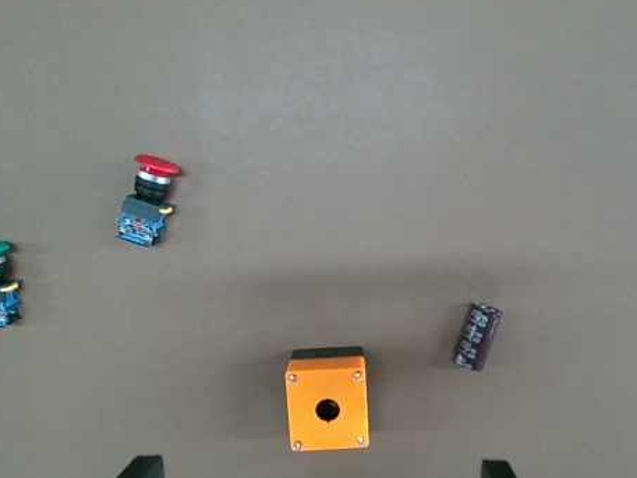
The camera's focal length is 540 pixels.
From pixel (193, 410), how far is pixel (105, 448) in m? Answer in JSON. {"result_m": 0.103}
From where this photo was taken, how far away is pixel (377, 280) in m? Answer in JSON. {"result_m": 0.525}
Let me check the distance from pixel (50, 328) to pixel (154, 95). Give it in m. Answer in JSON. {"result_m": 0.250}
